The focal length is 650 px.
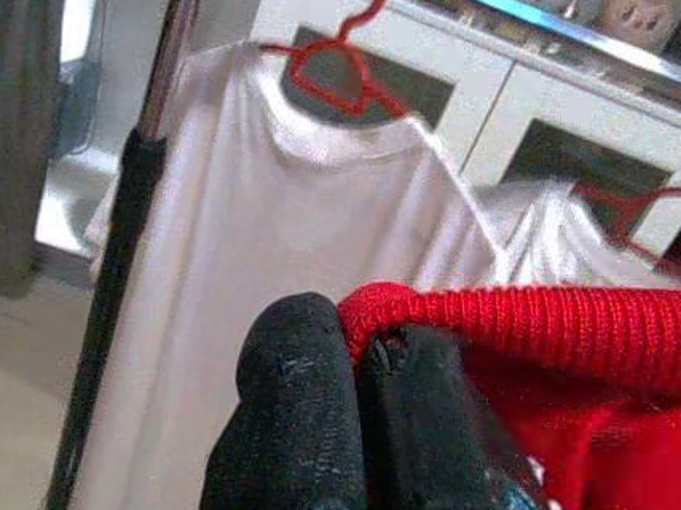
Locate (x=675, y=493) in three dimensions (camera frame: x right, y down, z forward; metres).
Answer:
(0.049, 0.035, 0.097)

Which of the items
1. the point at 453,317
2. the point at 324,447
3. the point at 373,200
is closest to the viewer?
the point at 324,447

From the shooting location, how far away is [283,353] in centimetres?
7.4

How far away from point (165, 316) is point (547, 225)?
1.153ft

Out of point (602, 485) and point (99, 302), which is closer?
point (602, 485)

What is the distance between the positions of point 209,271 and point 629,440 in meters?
0.480

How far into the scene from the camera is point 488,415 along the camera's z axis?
7.2 centimetres

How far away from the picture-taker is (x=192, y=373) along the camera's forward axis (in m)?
0.587

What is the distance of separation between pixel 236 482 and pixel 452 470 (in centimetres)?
2.1

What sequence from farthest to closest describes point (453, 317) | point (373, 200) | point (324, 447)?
point (373, 200), point (453, 317), point (324, 447)

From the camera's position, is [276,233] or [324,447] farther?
[276,233]

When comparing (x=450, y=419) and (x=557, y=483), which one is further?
(x=557, y=483)

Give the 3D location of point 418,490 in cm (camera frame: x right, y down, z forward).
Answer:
(0.7, 2.2, 6.1)

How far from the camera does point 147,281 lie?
1.901 ft

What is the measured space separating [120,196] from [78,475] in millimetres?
336

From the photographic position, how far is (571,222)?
0.570m

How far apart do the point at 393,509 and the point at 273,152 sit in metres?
0.444

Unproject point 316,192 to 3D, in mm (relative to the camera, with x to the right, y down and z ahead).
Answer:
(-18, -45, 466)

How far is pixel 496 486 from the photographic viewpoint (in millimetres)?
62

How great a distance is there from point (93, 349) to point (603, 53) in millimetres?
465

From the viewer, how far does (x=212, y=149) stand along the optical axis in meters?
0.536

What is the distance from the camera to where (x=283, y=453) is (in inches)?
2.42

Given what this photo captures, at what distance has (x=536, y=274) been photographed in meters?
0.572
